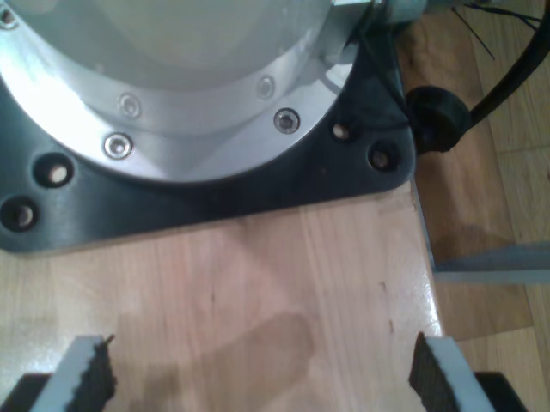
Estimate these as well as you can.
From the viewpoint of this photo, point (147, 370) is 17.3 cm away.
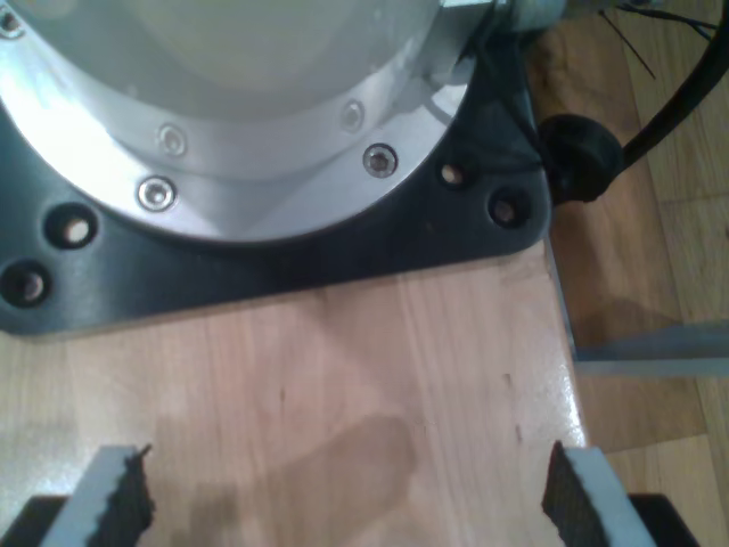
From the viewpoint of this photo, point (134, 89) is 9.3 cm away.
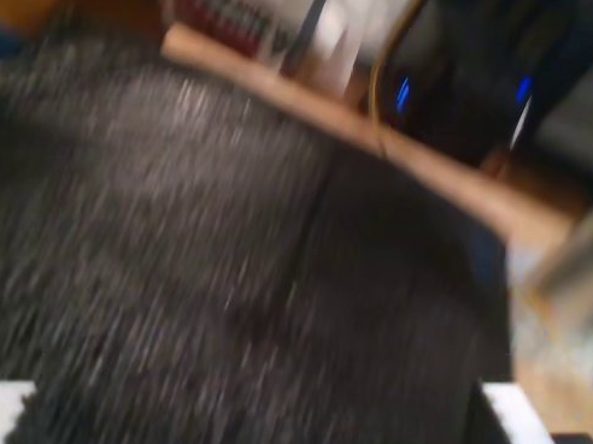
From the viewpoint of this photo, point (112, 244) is 51.9 cm away.
